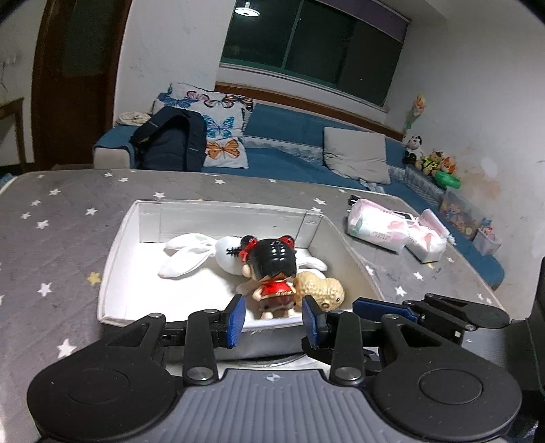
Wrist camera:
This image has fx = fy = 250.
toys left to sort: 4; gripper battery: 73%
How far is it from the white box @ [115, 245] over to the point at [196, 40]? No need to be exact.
1893 millimeters
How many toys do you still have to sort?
I still have 4 toys left to sort.
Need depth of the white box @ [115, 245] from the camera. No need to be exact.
225 millimeters
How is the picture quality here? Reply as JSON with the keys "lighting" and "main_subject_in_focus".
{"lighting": "bright", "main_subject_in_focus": true}
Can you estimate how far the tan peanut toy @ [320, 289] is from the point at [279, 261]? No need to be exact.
64 millimeters
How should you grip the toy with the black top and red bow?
Gently, around its soft body.
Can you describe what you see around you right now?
An open white box holding several soft toys sits on a dark table with a pattern of small pale marks, and black gripper parts fill the front of the view. Two pink and white packs lie on the table to the right of the box. Behind the table is a blue sofa with cushions and a dark bag, below a dark window.
